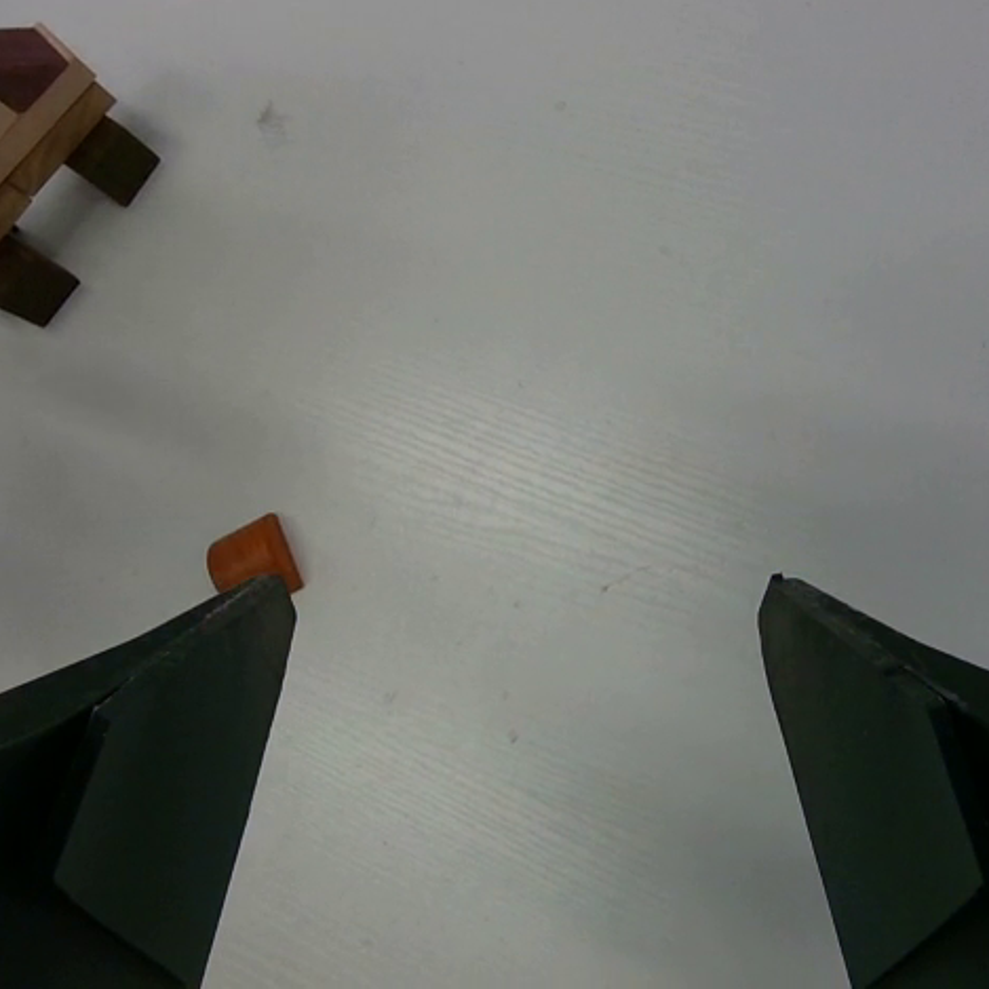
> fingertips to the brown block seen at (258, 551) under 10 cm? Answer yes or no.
no
